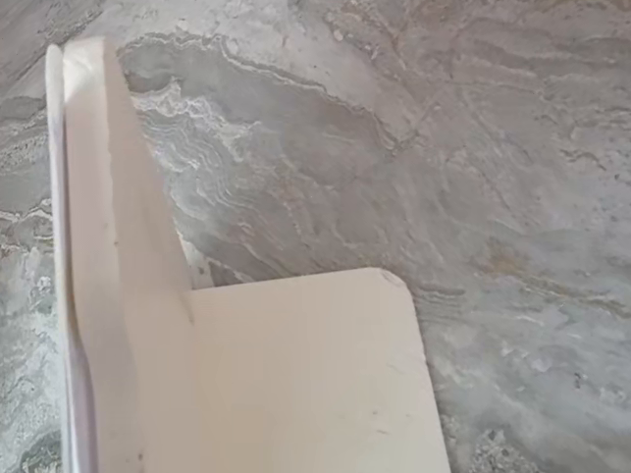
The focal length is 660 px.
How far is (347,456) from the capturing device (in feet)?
0.97

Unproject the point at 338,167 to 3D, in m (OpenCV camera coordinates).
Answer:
(0.007, -0.031, 0.330)

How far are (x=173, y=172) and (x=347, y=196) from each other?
9.2cm

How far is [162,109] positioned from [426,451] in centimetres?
20.4

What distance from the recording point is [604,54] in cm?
31.7

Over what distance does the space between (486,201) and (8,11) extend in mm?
317

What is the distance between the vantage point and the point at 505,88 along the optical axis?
0.32 metres

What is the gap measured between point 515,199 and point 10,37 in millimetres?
313

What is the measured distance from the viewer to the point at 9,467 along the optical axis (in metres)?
0.33

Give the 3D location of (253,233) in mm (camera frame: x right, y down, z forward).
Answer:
(-33, -2, 332)

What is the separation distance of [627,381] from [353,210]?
114 millimetres

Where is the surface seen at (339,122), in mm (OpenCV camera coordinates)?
(7, -52, 336)

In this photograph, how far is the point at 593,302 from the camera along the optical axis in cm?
29.6

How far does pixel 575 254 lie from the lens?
0.990 feet

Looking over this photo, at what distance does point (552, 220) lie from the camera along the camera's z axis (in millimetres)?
306

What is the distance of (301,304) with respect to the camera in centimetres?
31.7

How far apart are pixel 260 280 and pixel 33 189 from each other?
154 millimetres

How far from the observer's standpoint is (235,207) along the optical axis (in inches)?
13.26
